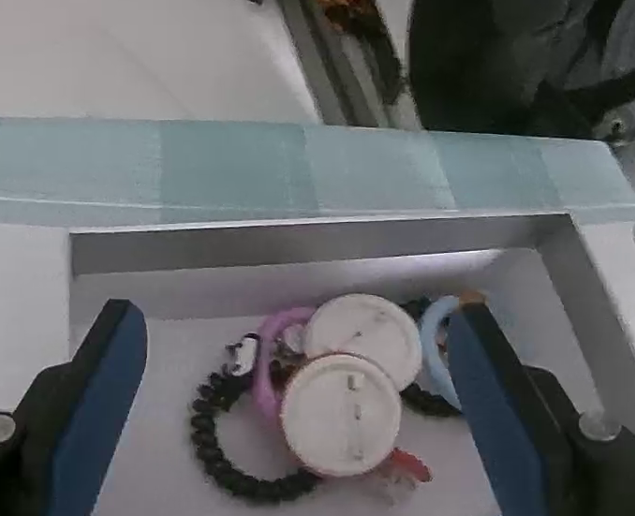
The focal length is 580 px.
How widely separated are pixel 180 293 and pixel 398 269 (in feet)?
0.256

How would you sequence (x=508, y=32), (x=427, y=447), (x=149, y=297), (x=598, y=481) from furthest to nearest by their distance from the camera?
(x=508, y=32)
(x=427, y=447)
(x=149, y=297)
(x=598, y=481)

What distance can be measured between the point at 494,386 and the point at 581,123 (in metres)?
0.350

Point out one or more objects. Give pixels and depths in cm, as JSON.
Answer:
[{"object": "shallow grey tray", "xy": [323, 250], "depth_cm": 18.5}]

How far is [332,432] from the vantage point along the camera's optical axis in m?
0.178

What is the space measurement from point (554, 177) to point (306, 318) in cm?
18.6

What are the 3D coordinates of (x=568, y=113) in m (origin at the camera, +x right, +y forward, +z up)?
(0.186, 0.386, 0.100)

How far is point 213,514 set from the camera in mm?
174

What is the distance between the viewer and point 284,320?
0.661 ft

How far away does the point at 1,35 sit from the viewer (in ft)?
2.549

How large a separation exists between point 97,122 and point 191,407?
13.6 centimetres

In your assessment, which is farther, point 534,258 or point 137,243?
point 534,258

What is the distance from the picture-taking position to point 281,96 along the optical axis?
88.0cm

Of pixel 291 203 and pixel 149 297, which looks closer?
pixel 149 297

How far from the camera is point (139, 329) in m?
0.109

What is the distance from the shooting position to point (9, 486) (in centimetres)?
6.7

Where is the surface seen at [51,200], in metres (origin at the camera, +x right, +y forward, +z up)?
(-0.107, 0.215, 0.021)

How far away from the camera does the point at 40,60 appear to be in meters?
0.778
